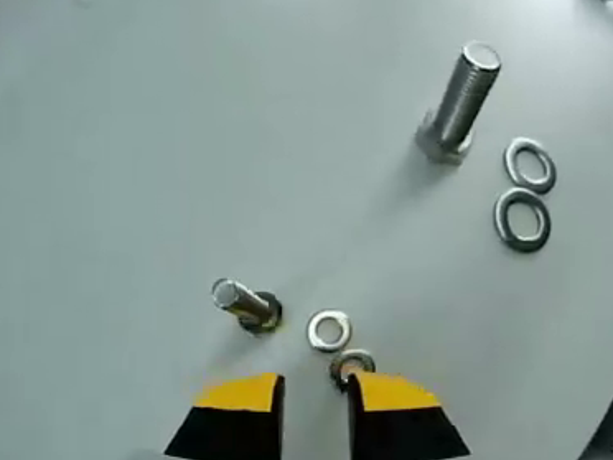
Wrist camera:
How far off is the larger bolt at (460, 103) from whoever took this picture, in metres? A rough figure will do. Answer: I'd say 0.14 m.
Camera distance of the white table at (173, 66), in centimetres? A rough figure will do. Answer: Close to 22 cm.
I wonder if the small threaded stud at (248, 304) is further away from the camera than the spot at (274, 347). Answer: Nope.
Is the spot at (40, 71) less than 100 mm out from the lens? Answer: Nope.
